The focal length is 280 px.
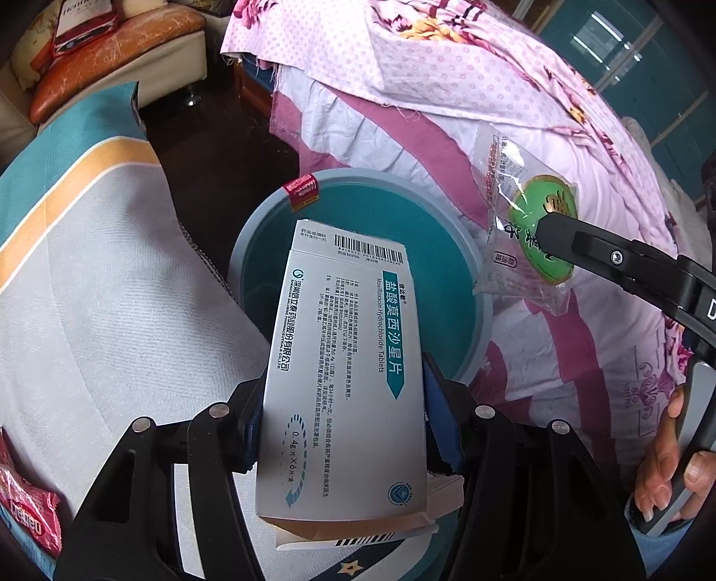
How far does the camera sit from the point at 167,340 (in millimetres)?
121

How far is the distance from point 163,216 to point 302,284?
0.422 feet

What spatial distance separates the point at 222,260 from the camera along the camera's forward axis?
0.702m

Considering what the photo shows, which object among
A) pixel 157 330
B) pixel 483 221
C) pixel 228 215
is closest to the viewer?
pixel 157 330

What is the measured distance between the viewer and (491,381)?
409mm

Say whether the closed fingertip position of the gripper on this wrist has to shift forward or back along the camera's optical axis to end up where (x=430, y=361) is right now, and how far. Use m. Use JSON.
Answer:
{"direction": "back", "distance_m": 0.023}

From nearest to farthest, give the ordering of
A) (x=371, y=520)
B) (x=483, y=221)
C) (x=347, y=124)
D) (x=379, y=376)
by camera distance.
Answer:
(x=371, y=520), (x=379, y=376), (x=483, y=221), (x=347, y=124)

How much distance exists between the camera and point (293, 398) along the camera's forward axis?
0.084m

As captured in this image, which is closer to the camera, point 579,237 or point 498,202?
point 579,237

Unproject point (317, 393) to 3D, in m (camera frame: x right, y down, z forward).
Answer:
(-0.011, 0.034, 0.087)

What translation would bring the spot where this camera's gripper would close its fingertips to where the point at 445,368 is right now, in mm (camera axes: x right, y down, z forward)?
(91, 40, 115)

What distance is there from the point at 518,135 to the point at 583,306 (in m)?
0.210

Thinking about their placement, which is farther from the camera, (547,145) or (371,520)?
(547,145)

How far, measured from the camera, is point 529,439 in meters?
0.065

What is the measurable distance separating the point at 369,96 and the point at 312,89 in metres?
0.112

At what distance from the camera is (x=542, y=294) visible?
0.112m

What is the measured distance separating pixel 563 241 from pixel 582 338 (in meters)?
0.268

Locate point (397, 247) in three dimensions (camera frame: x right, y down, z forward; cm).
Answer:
(2.5, -2.3, 14.2)

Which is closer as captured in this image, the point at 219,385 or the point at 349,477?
the point at 349,477

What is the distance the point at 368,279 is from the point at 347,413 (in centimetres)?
5.9

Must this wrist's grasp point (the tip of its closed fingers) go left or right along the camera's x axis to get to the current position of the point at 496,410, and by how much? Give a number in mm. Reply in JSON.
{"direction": "right", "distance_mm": 47}

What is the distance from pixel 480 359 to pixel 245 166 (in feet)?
2.817

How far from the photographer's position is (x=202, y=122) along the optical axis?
0.789 m

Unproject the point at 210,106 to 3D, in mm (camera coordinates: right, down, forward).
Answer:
(-561, -746, 818)

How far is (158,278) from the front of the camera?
12.8 cm

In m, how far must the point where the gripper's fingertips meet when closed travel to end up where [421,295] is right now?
0.241

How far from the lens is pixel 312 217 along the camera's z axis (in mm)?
275
